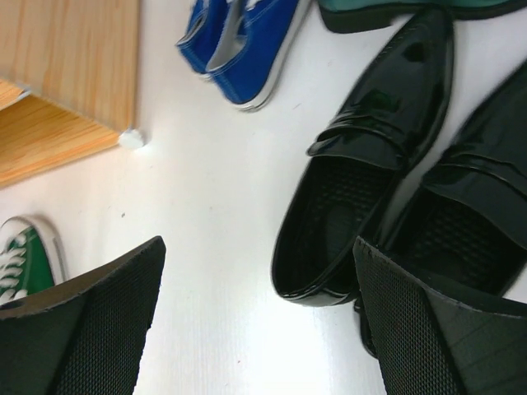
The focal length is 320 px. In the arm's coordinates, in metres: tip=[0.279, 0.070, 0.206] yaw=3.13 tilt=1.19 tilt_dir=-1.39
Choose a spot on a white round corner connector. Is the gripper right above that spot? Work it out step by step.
White round corner connector: at (130, 139)
Where the gripper would land: (347, 267)
Gap right in the image ≈ -0.292 m
Gap up in the image ≈ 0.193 m
Image right, in the arm's axes = (cos(yaw), sin(yaw)) = (cos(3.13), sin(3.13)) = (-1.000, 0.012)
Image up, in the arm's axes = (-sin(yaw), cos(yaw)) = (-0.012, -1.000)
Move = gap right × image right + gap up × image up = -0.292 × (-1.000, 0.012) + 0.193 × (-0.012, -1.000) = (0.290, -0.197) m
Goal = tip + move = (0.279, 0.070) + (0.290, -0.197) = (0.569, -0.127) m
Length of the move = √(0.290² + (-0.197)²) = 0.351 m
Lined up (within 0.02 m)? 0.351 ≥ 0.02, so no
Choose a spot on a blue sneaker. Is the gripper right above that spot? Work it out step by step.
Blue sneaker: at (260, 29)
Where the gripper would land: (347, 267)
Gap right in the image ≈ -0.065 m
Gap up in the image ≈ 0.269 m
Image right, in the arm's axes = (cos(yaw), sin(yaw)) = (cos(3.13), sin(3.13)) = (-1.000, 0.012)
Image up, in the arm's axes = (-sin(yaw), cos(yaw)) = (-0.012, -1.000)
Move = gap right × image right + gap up × image up = -0.065 × (-1.000, 0.012) + 0.269 × (-0.012, -1.000) = (0.062, -0.270) m
Goal = tip + move = (0.279, 0.070) + (0.062, -0.270) = (0.341, -0.200) m
Length of the move = √(0.062² + (-0.270)²) = 0.277 m
Lined up (within 0.02 m)? 0.277 ≥ 0.02, so no
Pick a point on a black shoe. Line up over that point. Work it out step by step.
Black shoe: at (384, 127)
Where the gripper would land: (347, 267)
Gap right in the image ≈ 0.055 m
Gap up in the image ≈ 0.101 m
Image right, in the arm's axes = (cos(yaw), sin(yaw)) = (cos(3.13), sin(3.13)) = (-1.000, 0.012)
Image up, in the arm's axes = (-sin(yaw), cos(yaw)) = (-0.012, -1.000)
Move = gap right × image right + gap up × image up = 0.055 × (-1.000, 0.012) + 0.101 × (-0.012, -1.000) = (-0.056, -0.100) m
Goal = tip + move = (0.279, 0.070) + (-0.056, -0.100) = (0.223, -0.030) m
Length of the move = √((-0.056)² + (-0.100)²) = 0.115 m
Lined up before the move (within 0.02 m)? 0.115 ≥ 0.02, so no
